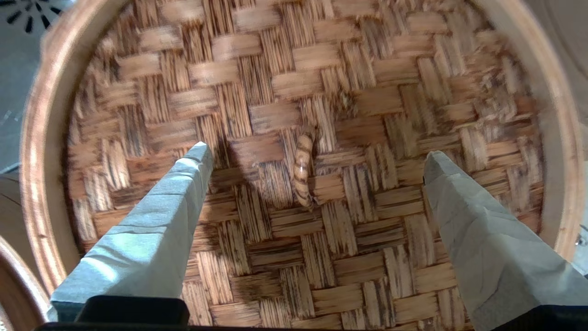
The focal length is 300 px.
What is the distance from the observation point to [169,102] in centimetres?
15.1

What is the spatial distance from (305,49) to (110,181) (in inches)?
4.73

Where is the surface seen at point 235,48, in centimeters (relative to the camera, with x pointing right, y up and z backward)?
(-3.0, 6.2, -15.2)

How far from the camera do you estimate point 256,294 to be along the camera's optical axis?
148 mm

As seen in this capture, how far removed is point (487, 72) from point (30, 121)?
0.23m

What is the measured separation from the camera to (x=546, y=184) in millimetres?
159

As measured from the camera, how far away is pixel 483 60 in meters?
0.16

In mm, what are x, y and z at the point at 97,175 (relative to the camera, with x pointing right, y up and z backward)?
(-101, -2, -153)

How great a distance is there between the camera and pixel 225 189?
0.486ft

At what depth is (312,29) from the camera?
15.3 cm

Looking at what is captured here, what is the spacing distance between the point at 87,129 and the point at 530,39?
233mm

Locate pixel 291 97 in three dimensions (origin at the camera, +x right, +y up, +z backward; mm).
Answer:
(-2, 37, -150)

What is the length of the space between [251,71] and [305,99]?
1.23 inches

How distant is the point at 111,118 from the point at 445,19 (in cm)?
18.1

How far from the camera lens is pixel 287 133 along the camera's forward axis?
149 mm

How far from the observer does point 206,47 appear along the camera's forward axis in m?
0.15

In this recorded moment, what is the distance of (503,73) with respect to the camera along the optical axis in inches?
6.26

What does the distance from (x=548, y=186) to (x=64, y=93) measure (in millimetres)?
256
